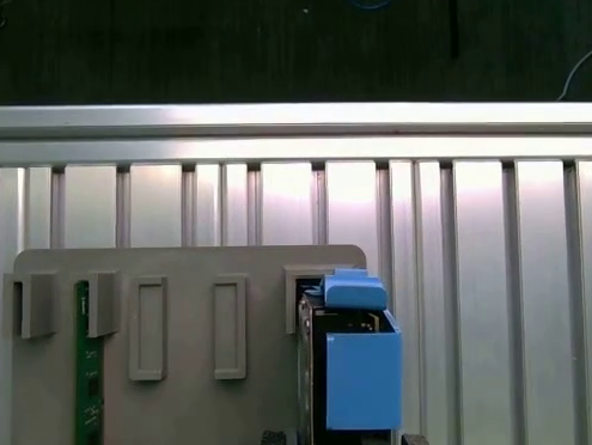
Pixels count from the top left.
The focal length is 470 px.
Verify: the green memory stick @ column 83, row 400 has smaller depth from the camera than the disk @ column 347, row 375.
A. Yes
B. No
B
Any idea how far pixel column 201, row 17 is from the disk @ column 347, row 375?
A. 117.6 cm
B. 174.9 cm
A
Who's closer to the camera, pixel column 201, row 17 or pixel column 176, row 194?
A. pixel column 176, row 194
B. pixel column 201, row 17
A
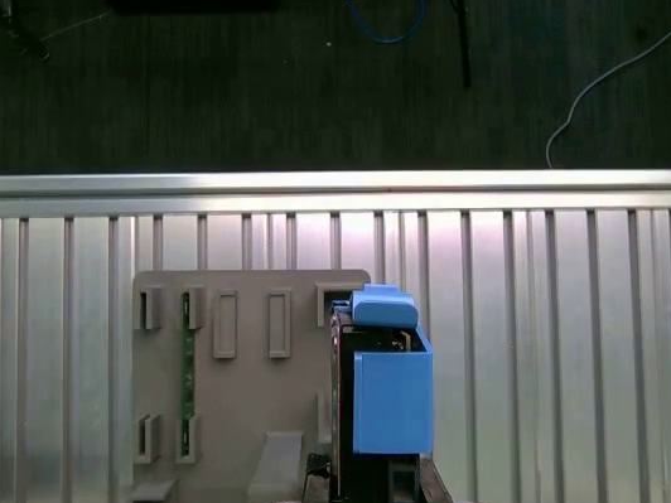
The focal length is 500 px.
Verify: the grey fixture tray @ column 255, row 373 has smaller depth from the camera than the disk @ column 389, row 391.
A. Yes
B. No
B
Any idea how far the disk @ column 389, row 391 is from the grey fixture tray @ column 255, row 373?
A. 33.2 cm
B. 57.9 cm
C. 19.0 cm
D. 101.0 cm
A
Who's closer to the camera, pixel column 208, row 80 or the slatted table @ column 594, row 373?
A. pixel column 208, row 80
B. the slatted table @ column 594, row 373
B
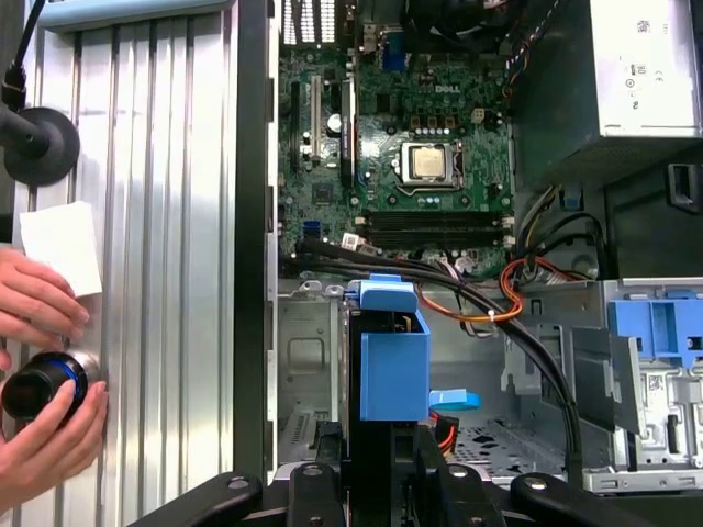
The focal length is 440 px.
Verify: the cage @ column 307, row 352 has smaller depth from the camera than pixel column 621, row 67.
A. Yes
B. No
B
Any idea how far the cage @ column 307, row 352 is from pixel column 511, row 193?
A. 26.8 cm
B. 17.4 cm
A
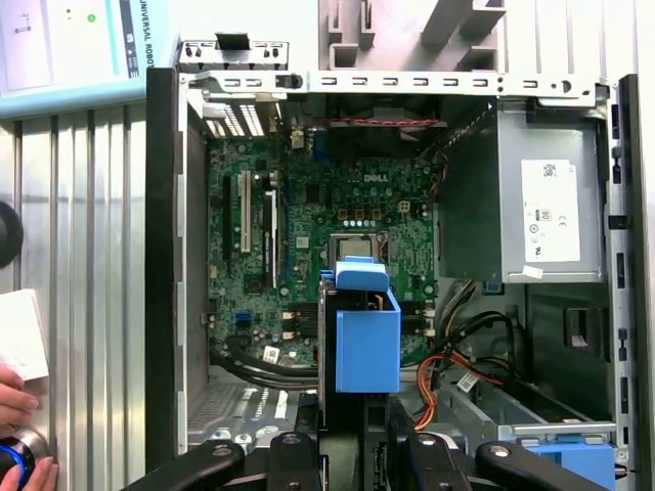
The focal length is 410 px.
Verify: the blue bracket @ column 568, row 454 has smaller depth from the camera than pixel column 82, row 317.
A. No
B. Yes
B
Any idea how far the blue bracket @ column 568, row 454 is from pixel column 82, row 317?
A. 23.7 cm
B. 11.8 cm
C. 5.9 cm
D. 47.5 cm
D
